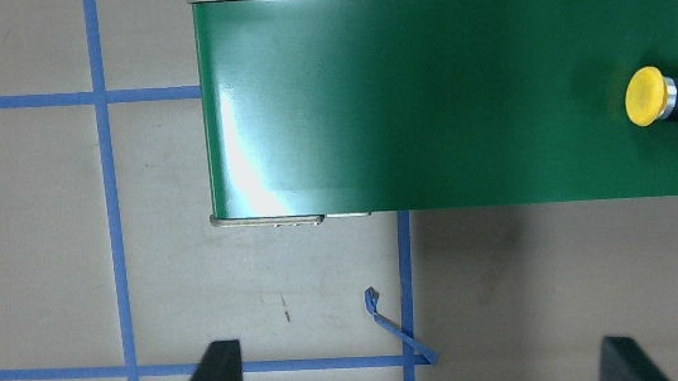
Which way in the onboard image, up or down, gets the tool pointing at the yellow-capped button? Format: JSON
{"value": "up"}
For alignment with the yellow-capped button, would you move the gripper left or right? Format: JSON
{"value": "right"}
